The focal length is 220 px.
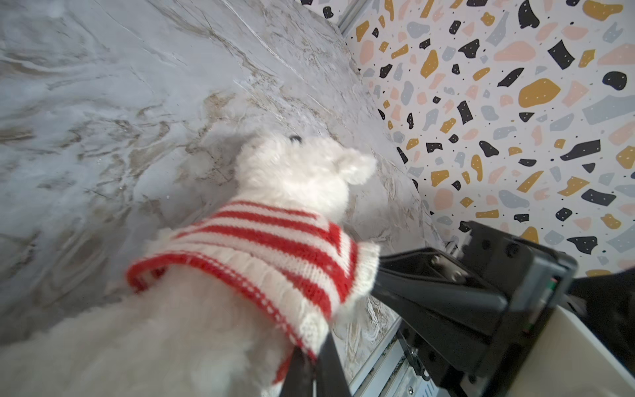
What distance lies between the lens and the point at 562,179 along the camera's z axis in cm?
50.8

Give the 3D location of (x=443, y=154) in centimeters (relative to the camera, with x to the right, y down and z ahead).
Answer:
(37.3, -14.7, 64.2)

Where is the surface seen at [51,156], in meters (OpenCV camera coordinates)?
(-0.211, -0.040, 0.180)

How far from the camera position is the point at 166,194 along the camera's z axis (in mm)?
223

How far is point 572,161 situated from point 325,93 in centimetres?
56.4

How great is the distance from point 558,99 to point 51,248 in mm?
837

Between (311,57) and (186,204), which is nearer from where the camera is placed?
(186,204)

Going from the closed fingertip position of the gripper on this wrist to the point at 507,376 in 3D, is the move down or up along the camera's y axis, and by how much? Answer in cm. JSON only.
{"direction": "down", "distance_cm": 3.5}

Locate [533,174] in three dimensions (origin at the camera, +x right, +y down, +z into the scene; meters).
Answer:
(0.528, -0.079, 0.536)

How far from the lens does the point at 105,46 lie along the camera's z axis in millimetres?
237

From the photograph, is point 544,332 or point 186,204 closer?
point 544,332

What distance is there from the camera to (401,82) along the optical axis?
67.2 centimetres

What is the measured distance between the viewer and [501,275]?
4.74 inches

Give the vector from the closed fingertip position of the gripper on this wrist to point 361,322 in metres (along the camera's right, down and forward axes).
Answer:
(0.071, 0.104, 0.230)

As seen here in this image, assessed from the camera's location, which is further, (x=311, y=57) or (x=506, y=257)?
(x=311, y=57)

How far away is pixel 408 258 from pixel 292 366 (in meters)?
0.115

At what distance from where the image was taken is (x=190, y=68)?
0.964ft

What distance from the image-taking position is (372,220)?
43.4cm

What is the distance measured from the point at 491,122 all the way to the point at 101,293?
0.775 meters

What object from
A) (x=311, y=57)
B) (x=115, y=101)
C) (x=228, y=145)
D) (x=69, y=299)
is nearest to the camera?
(x=69, y=299)

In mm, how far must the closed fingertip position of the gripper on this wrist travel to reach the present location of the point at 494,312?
95

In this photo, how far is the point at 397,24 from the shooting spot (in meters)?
0.649

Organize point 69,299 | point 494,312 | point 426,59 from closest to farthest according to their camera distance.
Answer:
point 494,312 → point 69,299 → point 426,59

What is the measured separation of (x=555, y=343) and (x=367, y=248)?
9.9cm

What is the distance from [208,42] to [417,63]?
1.866 feet

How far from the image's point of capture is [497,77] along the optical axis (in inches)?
21.31

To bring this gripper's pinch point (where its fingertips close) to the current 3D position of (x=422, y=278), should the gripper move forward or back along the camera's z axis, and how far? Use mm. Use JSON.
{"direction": "forward", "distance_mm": 32}
